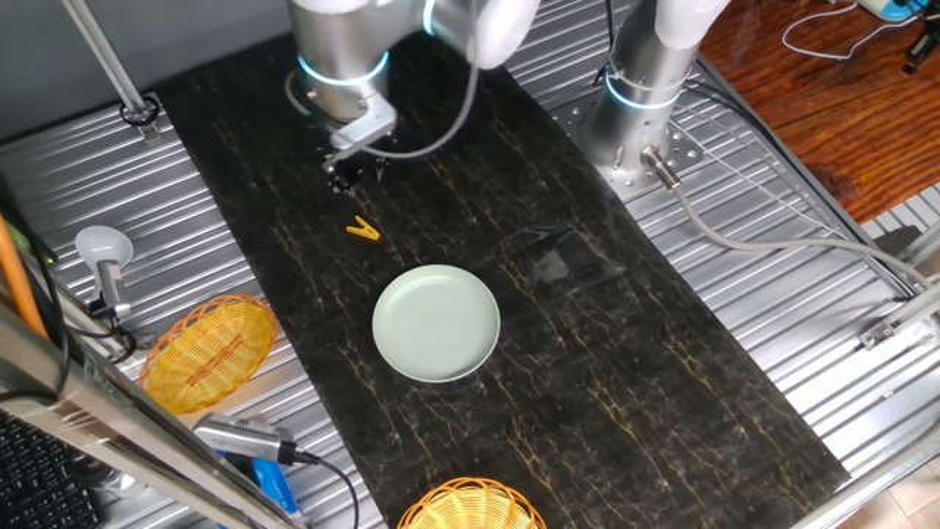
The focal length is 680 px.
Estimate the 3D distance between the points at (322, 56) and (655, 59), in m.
0.516
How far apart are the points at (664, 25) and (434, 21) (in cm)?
37.2
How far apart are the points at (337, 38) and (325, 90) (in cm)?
9.8
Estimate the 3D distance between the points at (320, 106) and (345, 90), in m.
0.055
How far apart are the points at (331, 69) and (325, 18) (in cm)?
8.0
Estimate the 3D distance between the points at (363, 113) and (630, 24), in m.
0.437
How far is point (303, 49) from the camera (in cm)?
71.9
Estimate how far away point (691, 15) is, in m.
0.910
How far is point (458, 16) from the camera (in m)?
0.702
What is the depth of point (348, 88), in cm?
76.8
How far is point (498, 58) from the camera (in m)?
0.731
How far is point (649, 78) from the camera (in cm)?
102.4
